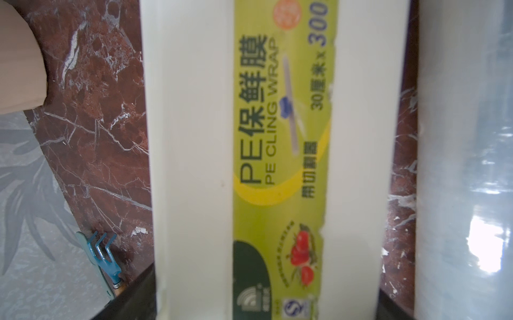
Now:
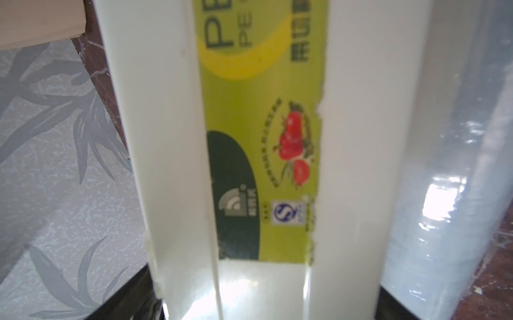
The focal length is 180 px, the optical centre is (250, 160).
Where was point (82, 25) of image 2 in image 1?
[41, 99]
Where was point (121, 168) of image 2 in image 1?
[66, 244]
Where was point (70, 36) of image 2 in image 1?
[24, 108]
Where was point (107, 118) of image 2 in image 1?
[54, 187]
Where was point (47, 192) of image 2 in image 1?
out of view
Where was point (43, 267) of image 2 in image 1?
out of view
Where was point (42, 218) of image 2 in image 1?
out of view
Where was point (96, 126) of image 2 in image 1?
[38, 197]
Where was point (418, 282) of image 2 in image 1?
out of view
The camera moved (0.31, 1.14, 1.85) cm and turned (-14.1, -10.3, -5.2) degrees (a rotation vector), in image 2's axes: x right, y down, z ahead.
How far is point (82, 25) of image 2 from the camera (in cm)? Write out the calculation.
Match in image 1: (41, 99)
Lens distortion: small, but non-square pixels can throw off triangulation
Depth by eye ≈ 31.2 cm
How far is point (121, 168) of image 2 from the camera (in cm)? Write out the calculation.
Match in image 1: (66, 244)
Lens distortion: small, but non-square pixels can throw off triangulation
Depth by eye ≈ 53.3 cm
